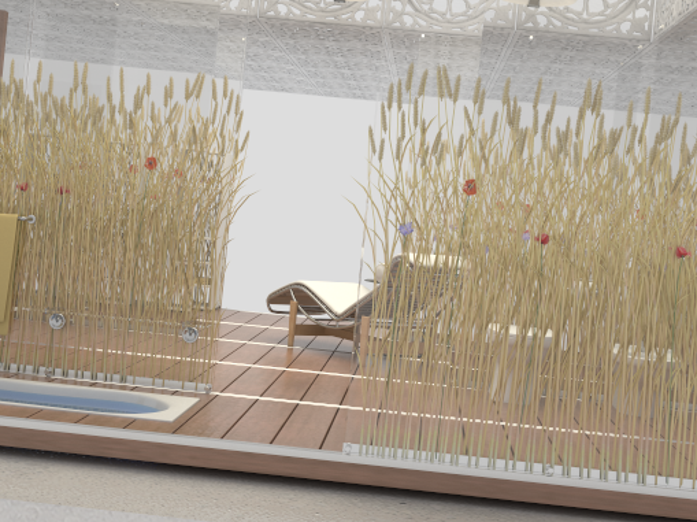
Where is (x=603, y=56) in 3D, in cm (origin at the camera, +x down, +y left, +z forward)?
(-88, -110, 517)

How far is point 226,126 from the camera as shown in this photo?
21.5ft

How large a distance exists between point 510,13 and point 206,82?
200 cm

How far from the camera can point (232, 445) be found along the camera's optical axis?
5357mm

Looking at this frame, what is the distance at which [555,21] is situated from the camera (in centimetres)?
518

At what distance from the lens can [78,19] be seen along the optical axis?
6.58 metres

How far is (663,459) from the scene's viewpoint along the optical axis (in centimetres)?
522

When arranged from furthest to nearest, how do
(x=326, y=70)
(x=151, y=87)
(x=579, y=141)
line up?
(x=326, y=70), (x=151, y=87), (x=579, y=141)

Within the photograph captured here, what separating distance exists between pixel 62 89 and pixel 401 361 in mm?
2607

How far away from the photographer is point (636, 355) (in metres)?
5.21

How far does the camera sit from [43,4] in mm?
6586

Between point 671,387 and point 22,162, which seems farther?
point 22,162

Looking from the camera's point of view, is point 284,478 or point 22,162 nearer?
point 284,478

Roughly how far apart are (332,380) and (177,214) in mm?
1627

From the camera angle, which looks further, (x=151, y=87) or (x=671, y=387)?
(x=151, y=87)

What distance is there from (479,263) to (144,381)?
2.26 m

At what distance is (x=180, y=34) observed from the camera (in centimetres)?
654

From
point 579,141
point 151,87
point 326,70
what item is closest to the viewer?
point 579,141

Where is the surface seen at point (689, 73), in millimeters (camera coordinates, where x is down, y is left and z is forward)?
(-804, -1462, 5150)

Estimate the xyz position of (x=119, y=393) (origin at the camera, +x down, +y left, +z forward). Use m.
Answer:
(0.69, 1.19, 6.38)

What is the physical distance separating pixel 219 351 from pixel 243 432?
113 inches

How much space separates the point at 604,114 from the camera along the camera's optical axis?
5183 millimetres

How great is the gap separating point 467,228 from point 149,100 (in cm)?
220
